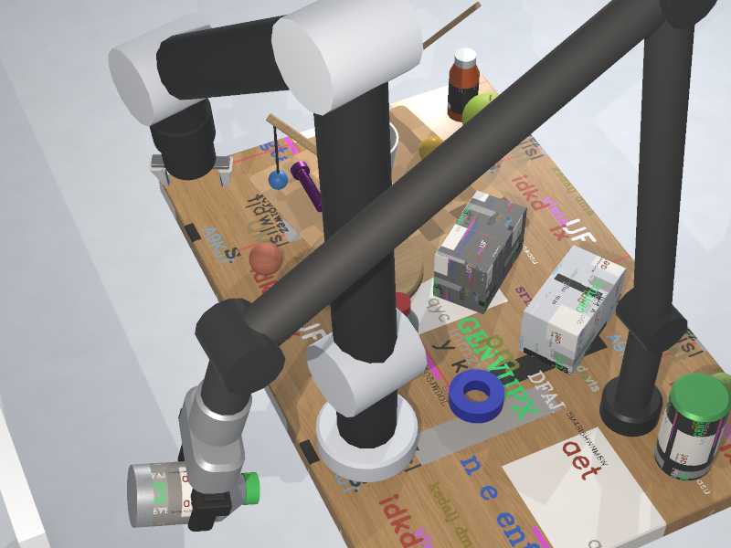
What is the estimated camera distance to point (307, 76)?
1.150 m

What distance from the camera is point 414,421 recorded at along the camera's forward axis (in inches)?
61.40

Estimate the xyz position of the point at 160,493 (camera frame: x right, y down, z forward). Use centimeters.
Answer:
(-18.5, 19.8, 122.7)

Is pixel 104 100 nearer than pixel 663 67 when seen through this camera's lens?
No

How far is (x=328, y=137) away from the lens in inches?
47.60

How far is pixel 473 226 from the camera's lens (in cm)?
170.2

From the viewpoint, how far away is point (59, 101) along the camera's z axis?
306.1 cm

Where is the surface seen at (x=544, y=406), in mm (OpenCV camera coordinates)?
(212, 158, 1615)

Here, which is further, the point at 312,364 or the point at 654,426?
the point at 654,426

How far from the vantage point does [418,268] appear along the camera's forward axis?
1742 millimetres

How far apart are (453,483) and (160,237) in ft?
4.515

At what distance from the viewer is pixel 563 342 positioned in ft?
5.288

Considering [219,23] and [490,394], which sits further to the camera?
[219,23]

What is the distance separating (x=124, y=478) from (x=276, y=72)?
134.1 cm

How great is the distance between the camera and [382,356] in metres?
1.420

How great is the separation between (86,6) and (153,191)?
671 millimetres

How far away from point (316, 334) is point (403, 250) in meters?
0.169
